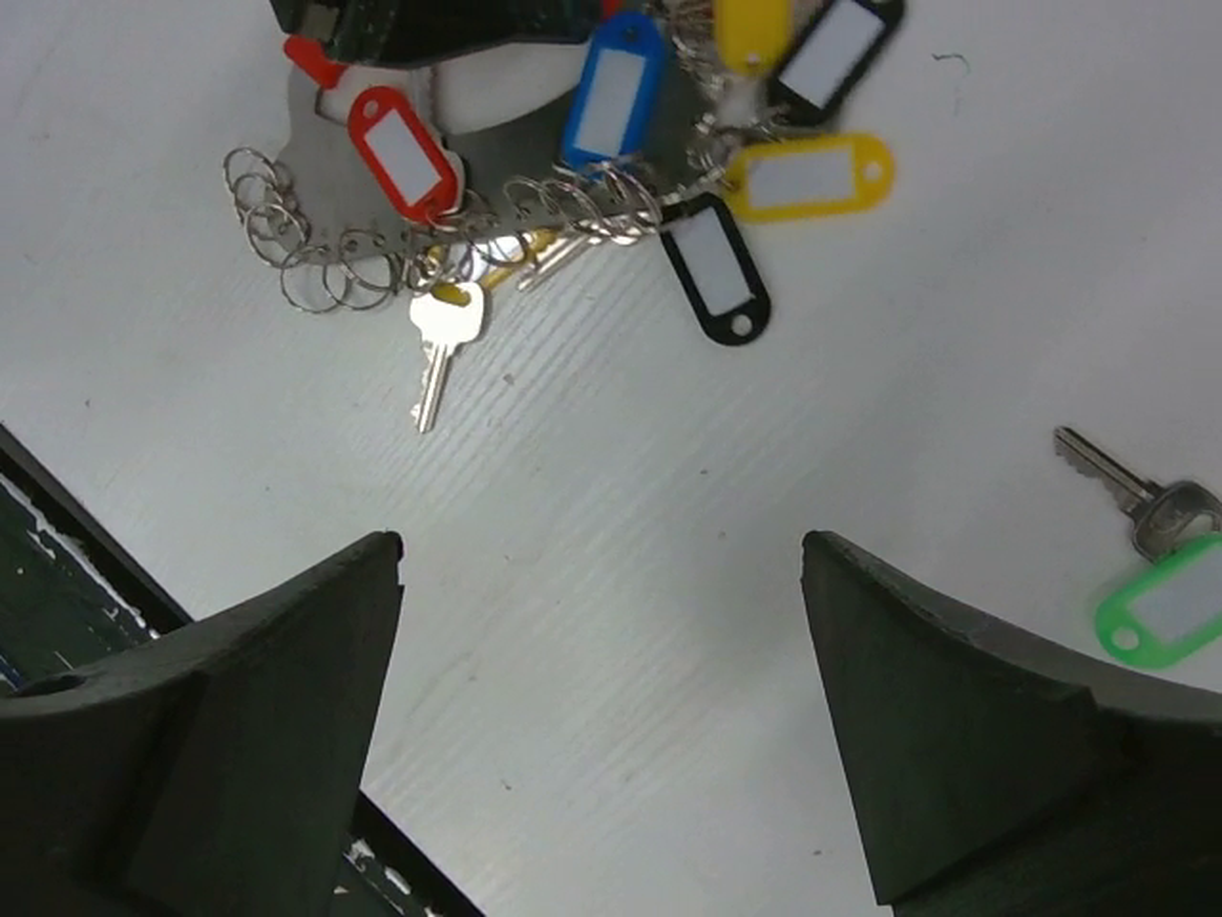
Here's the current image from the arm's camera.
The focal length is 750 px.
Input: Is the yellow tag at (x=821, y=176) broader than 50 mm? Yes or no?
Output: No
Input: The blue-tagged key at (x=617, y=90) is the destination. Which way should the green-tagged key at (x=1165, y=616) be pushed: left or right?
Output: left
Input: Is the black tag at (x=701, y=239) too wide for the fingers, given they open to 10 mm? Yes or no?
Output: Yes
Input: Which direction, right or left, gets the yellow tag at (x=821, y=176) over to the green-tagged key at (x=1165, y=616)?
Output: right
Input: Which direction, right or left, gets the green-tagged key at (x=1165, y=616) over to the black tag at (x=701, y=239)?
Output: left
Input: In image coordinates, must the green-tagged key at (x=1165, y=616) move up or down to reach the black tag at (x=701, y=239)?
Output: up
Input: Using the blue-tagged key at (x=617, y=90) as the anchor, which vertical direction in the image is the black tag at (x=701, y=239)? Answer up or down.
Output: down
